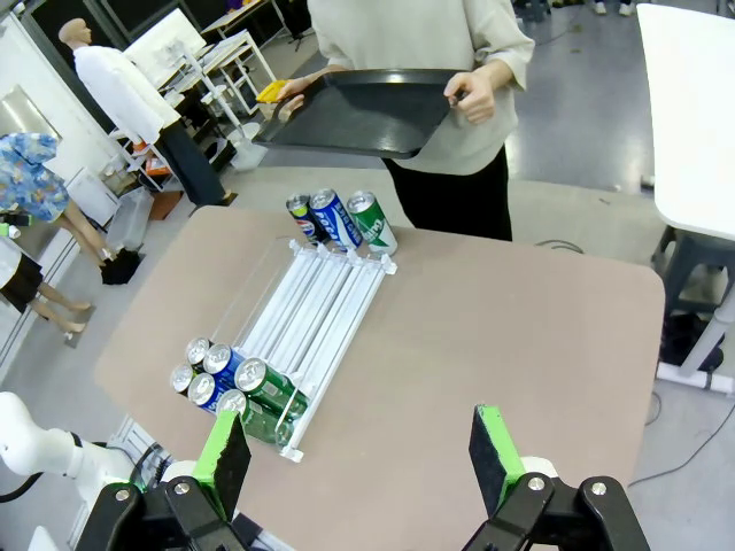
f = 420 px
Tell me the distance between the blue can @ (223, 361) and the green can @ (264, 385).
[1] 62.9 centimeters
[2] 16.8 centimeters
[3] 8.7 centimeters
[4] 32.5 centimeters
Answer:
[3] 8.7 centimeters
